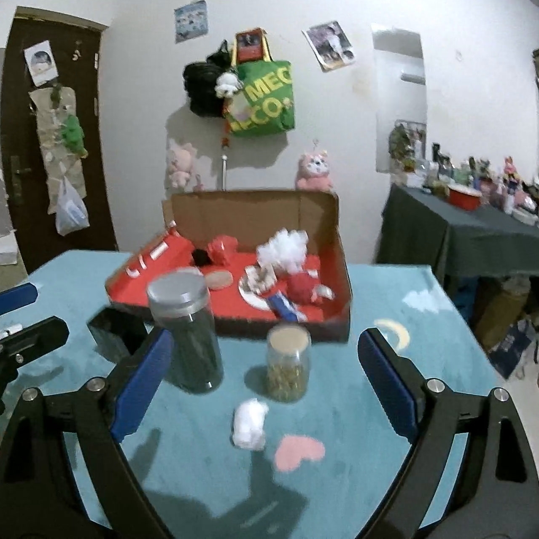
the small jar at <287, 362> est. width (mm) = 40
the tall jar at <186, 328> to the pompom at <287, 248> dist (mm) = 272
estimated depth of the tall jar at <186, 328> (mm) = 212
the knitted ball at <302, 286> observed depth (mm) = 389
